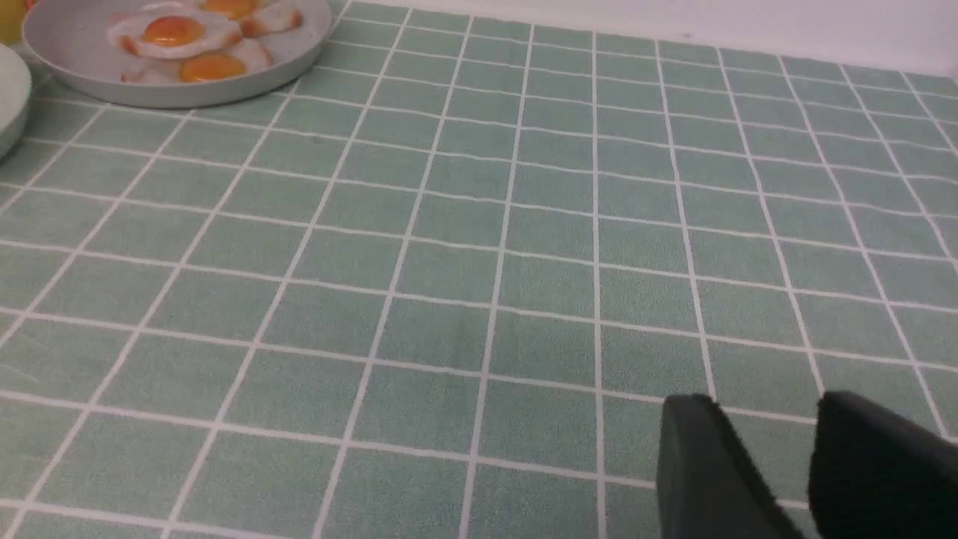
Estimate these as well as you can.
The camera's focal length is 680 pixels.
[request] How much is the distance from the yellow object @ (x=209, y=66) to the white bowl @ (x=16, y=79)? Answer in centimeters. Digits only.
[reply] 10.5
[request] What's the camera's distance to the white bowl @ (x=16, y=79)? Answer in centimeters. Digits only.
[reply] 38.9
